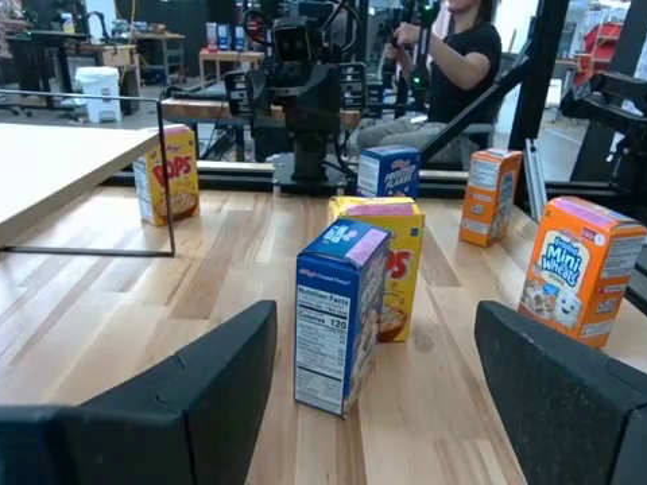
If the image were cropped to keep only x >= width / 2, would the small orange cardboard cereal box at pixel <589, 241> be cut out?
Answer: No
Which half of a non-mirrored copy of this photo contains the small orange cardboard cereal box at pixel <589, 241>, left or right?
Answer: Right
